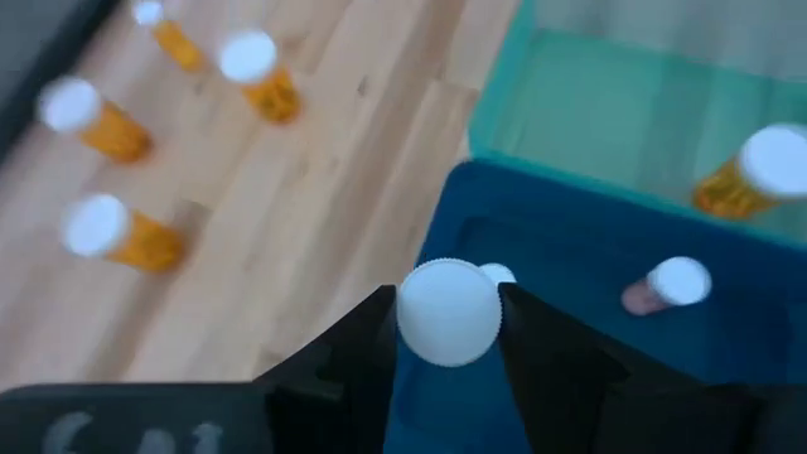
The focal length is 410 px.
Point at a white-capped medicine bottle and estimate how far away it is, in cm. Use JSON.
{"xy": [449, 313], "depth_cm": 9.3}
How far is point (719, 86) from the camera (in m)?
0.324
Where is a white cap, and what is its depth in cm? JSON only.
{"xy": [416, 331], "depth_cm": 9.3}
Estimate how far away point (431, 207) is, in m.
0.317
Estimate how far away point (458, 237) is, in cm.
30.7
